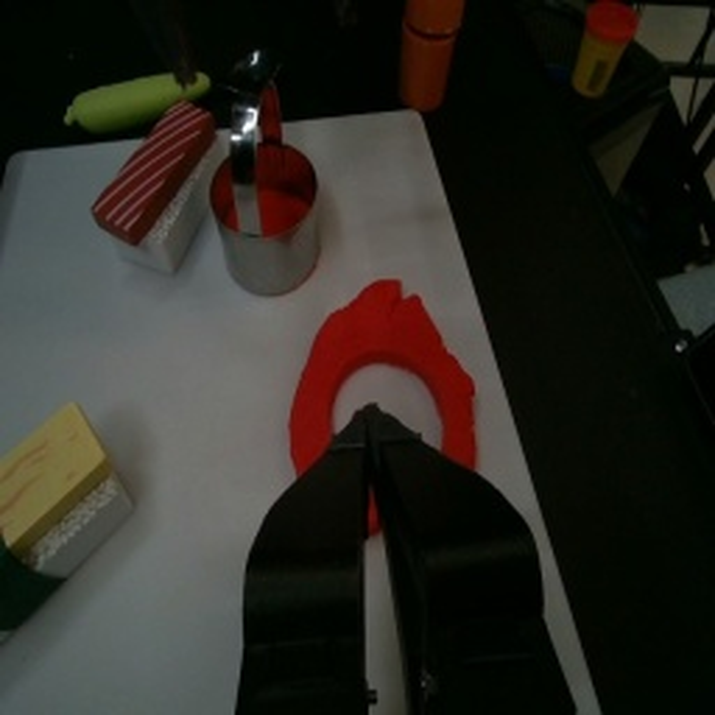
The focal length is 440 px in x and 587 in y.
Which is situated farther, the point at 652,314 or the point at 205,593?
the point at 652,314

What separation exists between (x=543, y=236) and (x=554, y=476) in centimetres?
11.7

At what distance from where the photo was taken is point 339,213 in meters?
0.269

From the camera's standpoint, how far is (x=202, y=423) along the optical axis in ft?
0.704

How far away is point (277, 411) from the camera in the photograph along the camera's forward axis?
0.219 meters

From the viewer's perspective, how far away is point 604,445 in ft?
0.724

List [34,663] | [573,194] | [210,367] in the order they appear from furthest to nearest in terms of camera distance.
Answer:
[573,194], [210,367], [34,663]

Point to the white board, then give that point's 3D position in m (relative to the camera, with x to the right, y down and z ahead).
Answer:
(199, 451), at (-0.076, 0.032, 0.209)

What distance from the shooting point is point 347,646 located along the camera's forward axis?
7.0 cm

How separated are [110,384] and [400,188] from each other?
188mm

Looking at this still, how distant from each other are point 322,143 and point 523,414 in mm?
182

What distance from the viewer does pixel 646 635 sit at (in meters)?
0.188

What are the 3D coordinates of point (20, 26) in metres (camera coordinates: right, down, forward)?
(-0.256, -0.190, 0.330)

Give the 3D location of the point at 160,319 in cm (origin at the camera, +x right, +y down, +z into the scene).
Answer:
(-10.7, -1.7, 23.5)

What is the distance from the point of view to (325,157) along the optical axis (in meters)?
0.287

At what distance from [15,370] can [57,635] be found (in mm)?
106

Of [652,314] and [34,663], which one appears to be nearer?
[34,663]

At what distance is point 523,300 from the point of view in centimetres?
25.2
